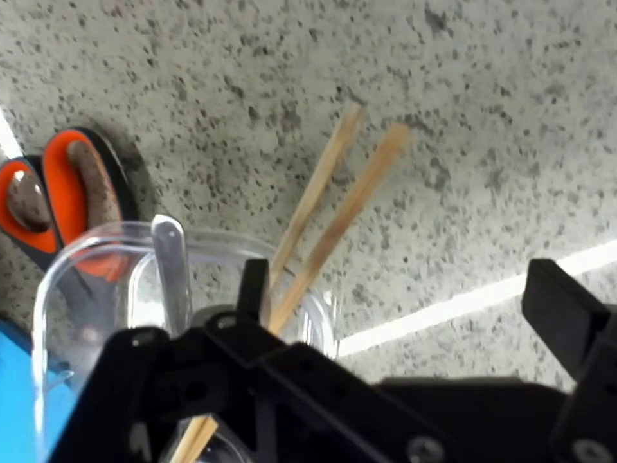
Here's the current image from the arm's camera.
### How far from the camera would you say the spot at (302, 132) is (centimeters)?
23.4 centimeters

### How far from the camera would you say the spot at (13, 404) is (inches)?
10.6 inches

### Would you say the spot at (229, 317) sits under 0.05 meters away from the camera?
No

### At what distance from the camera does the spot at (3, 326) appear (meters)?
0.264 meters

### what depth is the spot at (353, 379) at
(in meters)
0.089 meters

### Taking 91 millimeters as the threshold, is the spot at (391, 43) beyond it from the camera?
Yes

